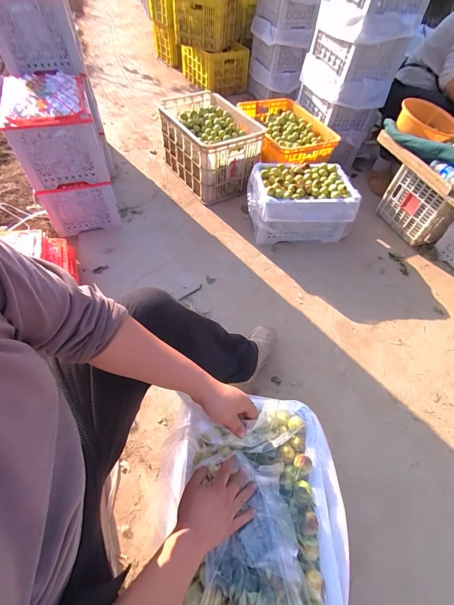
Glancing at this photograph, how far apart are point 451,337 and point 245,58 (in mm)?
1960

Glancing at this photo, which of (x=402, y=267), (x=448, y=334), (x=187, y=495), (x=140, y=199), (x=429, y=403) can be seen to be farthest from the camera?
(x=140, y=199)

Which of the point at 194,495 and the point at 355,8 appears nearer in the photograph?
the point at 194,495

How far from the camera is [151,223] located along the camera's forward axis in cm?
130.9

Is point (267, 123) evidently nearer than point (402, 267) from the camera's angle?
No

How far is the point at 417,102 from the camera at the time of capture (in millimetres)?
1124

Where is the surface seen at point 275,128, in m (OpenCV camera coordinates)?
(0.245, -0.885, 1.446)

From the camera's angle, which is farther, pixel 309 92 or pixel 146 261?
pixel 309 92

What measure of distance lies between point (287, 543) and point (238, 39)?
251.9 centimetres

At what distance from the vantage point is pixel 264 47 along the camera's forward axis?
1.664m

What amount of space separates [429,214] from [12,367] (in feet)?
4.801

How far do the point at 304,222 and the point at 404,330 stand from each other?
22.40 inches

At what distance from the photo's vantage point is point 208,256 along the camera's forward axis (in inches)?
48.32

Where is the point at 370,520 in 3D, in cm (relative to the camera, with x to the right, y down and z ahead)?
(37.6, 57.2, 74.5)

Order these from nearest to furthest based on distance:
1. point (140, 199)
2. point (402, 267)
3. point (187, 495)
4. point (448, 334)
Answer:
point (187, 495)
point (448, 334)
point (402, 267)
point (140, 199)

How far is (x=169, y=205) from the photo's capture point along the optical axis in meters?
1.373

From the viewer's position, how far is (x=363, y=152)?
5.413ft

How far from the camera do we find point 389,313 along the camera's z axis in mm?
1093

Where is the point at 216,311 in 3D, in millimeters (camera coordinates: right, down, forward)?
(-38, 35, 1068)

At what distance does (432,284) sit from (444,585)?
969 millimetres

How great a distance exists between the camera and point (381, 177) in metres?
1.520

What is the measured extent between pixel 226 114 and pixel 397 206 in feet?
2.972

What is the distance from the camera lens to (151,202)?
1.375m
